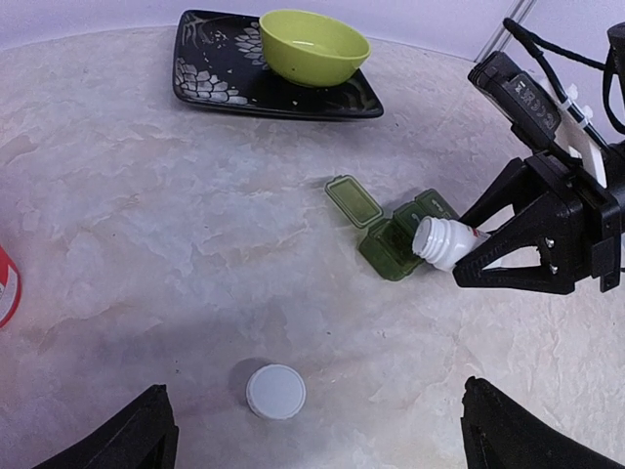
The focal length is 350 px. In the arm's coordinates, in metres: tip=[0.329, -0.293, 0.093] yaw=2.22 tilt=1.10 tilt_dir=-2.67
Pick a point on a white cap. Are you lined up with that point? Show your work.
White cap: pixel (276, 388)
Spot straight below the gripper: (266, 423)
Gap right in the image ≈ 0.003 m
Gap up in the image ≈ 0.019 m
Image right, in the arm's axes = (cos(yaw), sin(yaw)) = (cos(2.22), sin(2.22)) = (-0.605, 0.797)
Image up, in the arm's axes = (-sin(yaw), cos(yaw)) = (-0.797, -0.605)
Move = gap right × image right + gap up × image up = 0.003 × (-0.605, 0.797) + 0.019 × (-0.797, -0.605) = (-0.017, -0.009) m
New position = tip + move = (0.329, -0.293) + (-0.017, -0.009) = (0.312, -0.302) m
Distance to move = √((-0.017)² + (-0.009)²) = 0.019 m
Lined up (within 0.02 m)? 0.019 < 0.02, so yes
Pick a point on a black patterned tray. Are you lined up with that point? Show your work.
Black patterned tray: pixel (222, 72)
Spot straight below the gripper: (266, 423)
Gap right in the image ≈ -0.065 m
Gap up in the image ≈ 0.285 m
Image right, in the arm's axes = (cos(yaw), sin(yaw)) = (cos(2.22), sin(2.22)) = (-0.605, 0.797)
Image up, in the arm's axes = (-sin(yaw), cos(yaw)) = (-0.797, -0.605)
Move = gap right × image right + gap up × image up = -0.065 × (-0.605, 0.797) + 0.285 × (-0.797, -0.605) = (-0.188, -0.224) m
New position = tip + move = (0.329, -0.293) + (-0.188, -0.224) = (0.141, -0.517) m
Distance to move = √((-0.188)² + (-0.224)²) = 0.292 m
Lined up (within 0.02 m)? 0.292 ≥ 0.02, so no
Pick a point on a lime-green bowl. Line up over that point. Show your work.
Lime-green bowl: pixel (307, 34)
Spot straight below the gripper: (266, 423)
Gap right in the image ≈ 0.011 m
Gap up in the image ≈ 0.361 m
Image right, in the arm's axes = (cos(yaw), sin(yaw)) = (cos(2.22), sin(2.22)) = (-0.605, 0.797)
Image up, in the arm's axes = (-sin(yaw), cos(yaw)) = (-0.797, -0.605)
Move = gap right × image right + gap up × image up = 0.011 × (-0.605, 0.797) + 0.361 × (-0.797, -0.605) = (-0.294, -0.210) m
New position = tip + move = (0.329, -0.293) + (-0.294, -0.210) = (0.035, -0.503) m
Distance to move = √((-0.294)² + (-0.210)²) = 0.361 m
Lined up before the move (within 0.02 m)? 0.361 ≥ 0.02, so no
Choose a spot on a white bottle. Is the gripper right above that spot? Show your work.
White bottle: pixel (443, 241)
Spot straight below the gripper: (266, 423)
Gap right in the image ≈ 0.093 m
Gap up in the image ≈ 0.098 m
Image right, in the arm's axes = (cos(yaw), sin(yaw)) = (cos(2.22), sin(2.22)) = (-0.605, 0.797)
Image up, in the arm's axes = (-sin(yaw), cos(yaw)) = (-0.797, -0.605)
Move = gap right × image right + gap up × image up = 0.093 × (-0.605, 0.797) + 0.098 × (-0.797, -0.605) = (-0.134, 0.015) m
New position = tip + move = (0.329, -0.293) + (-0.134, 0.015) = (0.195, -0.278) m
Distance to move = √((-0.134)² + 0.015²) = 0.135 m
Lined up (within 0.02 m)? 0.135 ≥ 0.02, so no
